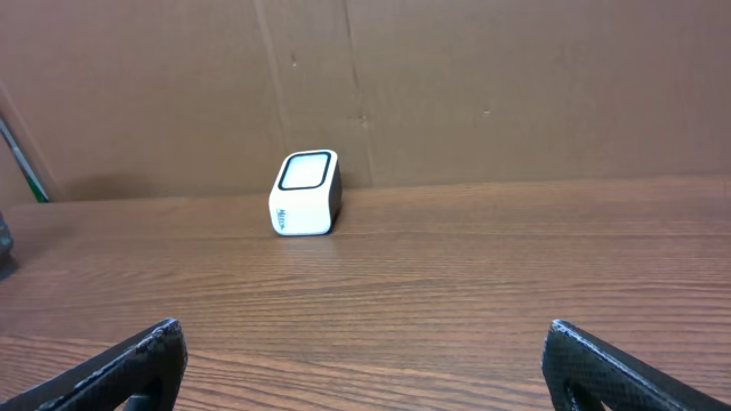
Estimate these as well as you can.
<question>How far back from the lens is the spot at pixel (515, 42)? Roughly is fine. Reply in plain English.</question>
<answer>Maybe 20 in.</answer>
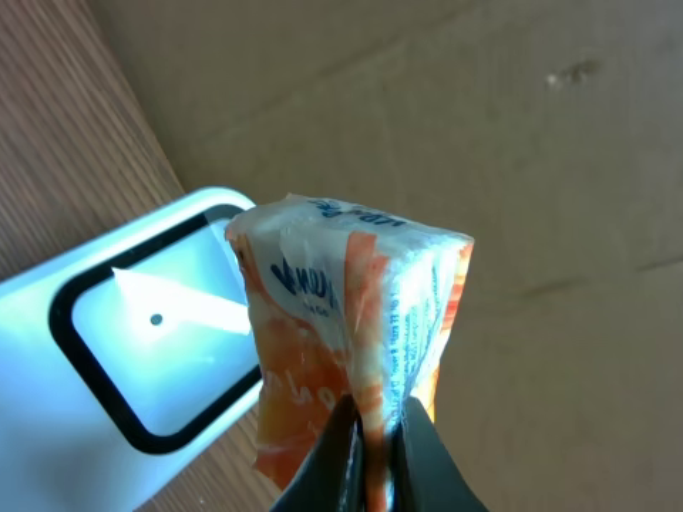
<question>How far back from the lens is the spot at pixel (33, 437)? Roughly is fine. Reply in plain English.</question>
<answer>Maybe 6 in.</answer>
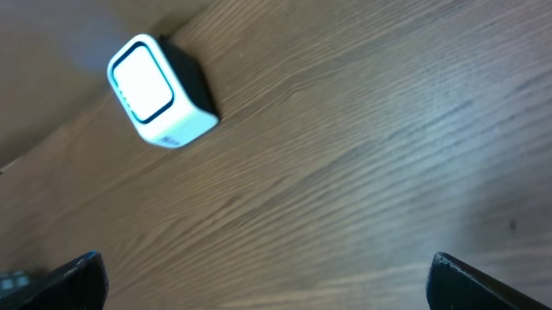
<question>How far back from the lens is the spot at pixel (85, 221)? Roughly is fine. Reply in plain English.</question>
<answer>Maybe 23 in.</answer>
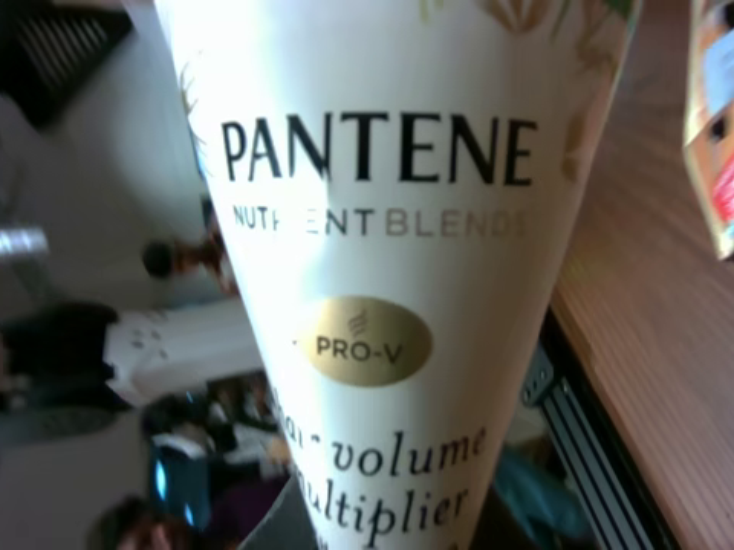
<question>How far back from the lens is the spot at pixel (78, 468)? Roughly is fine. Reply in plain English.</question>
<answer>Maybe 105 in.</answer>
